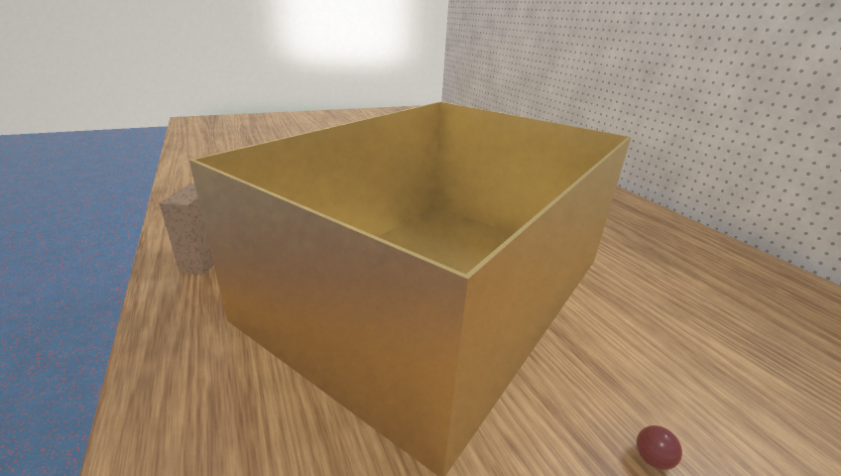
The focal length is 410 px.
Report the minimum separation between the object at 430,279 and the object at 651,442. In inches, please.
3.9
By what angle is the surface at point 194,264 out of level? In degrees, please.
90
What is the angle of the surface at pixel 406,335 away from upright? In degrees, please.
0
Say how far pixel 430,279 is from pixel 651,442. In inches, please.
8.3
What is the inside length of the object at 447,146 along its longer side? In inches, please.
14.1
